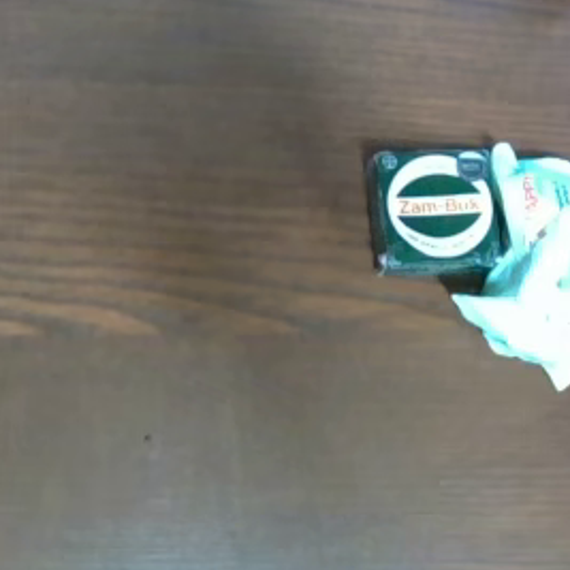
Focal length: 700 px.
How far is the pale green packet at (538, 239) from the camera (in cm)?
37.2
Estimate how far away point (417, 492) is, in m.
0.363
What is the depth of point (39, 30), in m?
0.384
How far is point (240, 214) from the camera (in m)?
0.377
